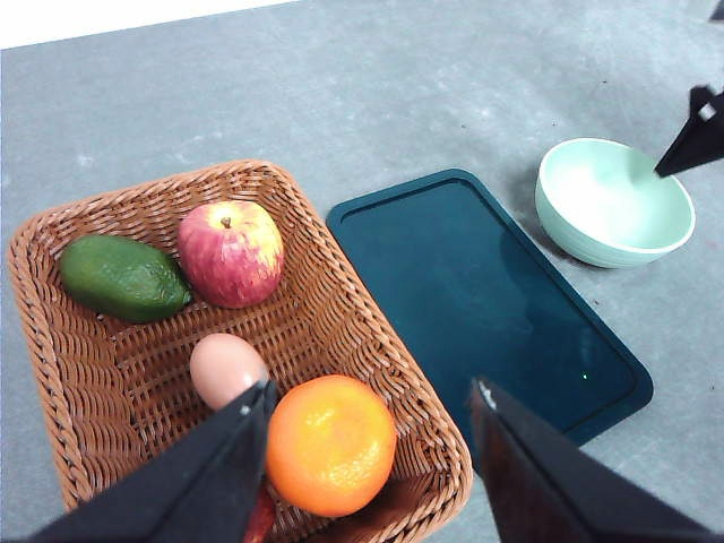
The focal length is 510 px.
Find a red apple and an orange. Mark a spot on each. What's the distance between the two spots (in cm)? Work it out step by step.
Red apple: pixel (230, 240), depth ≈ 33.8 cm
Orange: pixel (330, 446), depth ≈ 28.0 cm
Offset in the image plane ≈ 13.6 cm
Depth offset = 33.8 - 28.0 = 5.8 cm
Distance = √(offset in the image plane² + depth offset²) = √(13.6² + 5.8²) = 14.8 cm
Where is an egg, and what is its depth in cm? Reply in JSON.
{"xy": [227, 367], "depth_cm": 31.9}
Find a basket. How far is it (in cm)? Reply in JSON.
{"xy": [119, 398], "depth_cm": 33.2}
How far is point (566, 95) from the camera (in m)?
0.635
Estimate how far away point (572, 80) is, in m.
0.654
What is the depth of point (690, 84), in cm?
68.6
